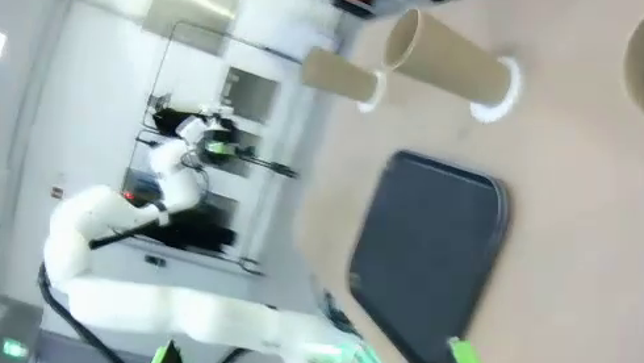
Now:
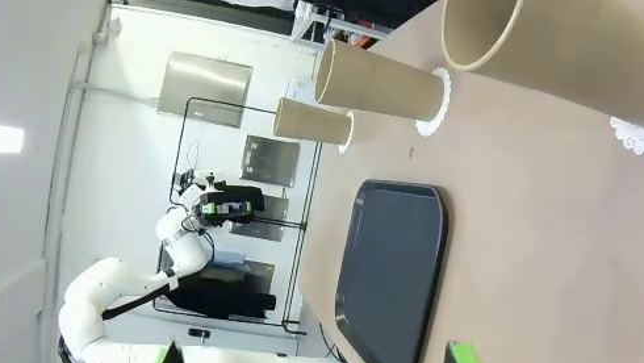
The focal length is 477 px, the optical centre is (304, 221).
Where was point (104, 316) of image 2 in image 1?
[90, 247]
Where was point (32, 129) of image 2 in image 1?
[12, 35]
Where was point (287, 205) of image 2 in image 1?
[259, 143]
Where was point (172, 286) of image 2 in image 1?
[162, 221]
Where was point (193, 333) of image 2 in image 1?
[150, 260]
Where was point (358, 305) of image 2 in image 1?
[376, 276]
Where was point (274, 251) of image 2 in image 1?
[239, 187]
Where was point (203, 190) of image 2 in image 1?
[207, 125]
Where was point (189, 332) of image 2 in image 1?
[146, 258]
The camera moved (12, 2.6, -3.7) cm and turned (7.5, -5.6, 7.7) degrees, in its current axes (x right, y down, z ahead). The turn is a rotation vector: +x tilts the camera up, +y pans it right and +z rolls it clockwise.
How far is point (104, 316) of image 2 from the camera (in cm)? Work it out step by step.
Same point in image 1: (90, 247)
Lens distortion: too large to triangulate
Depth ~ 113.3 cm
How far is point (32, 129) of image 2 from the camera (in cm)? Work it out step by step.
Same point in image 1: (12, 35)
Lens distortion: too large to triangulate
Depth ~ 323.6 cm
